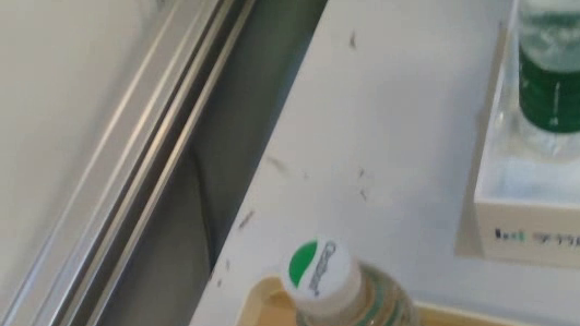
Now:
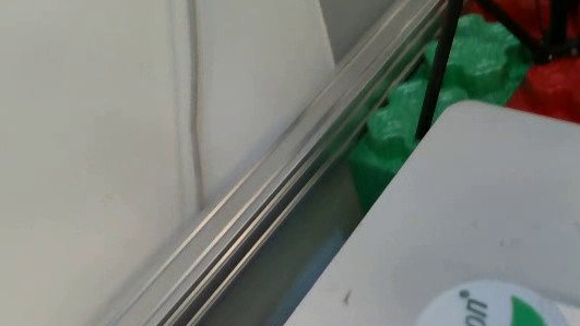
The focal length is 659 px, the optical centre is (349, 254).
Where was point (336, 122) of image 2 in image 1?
out of view
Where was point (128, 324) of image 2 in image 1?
[122, 135]
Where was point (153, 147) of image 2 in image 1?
out of view
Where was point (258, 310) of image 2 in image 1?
[248, 129]
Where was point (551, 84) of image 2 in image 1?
out of view
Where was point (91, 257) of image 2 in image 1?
[59, 69]
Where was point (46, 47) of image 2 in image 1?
out of view
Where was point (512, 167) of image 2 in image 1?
out of view
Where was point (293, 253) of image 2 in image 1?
[269, 60]
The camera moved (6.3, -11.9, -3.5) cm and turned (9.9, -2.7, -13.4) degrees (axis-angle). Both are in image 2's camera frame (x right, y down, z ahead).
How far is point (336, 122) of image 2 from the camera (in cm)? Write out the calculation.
Same point in image 1: out of view, so can't triangulate
Depth ≈ 82.4 cm
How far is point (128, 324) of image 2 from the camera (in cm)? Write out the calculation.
Same point in image 1: (122, 135)
Lens distortion: small
With the camera's turn undone = (122, 135) rotated by (-9.9, 2.7, 13.4) degrees = (180, 206)
Shift in y = 206 − 324 = -118 px
Pixels from centre = 206 − 254 = -48 px
Depth = (focal length × move down − pixels from centre × move ahead) / shift = (659 × (-11.9) − (-48) × (-3.5)) / (-118) = (-7842.1 − 168) / (-118) = -8010.1 / (-118) = 67.9 cm
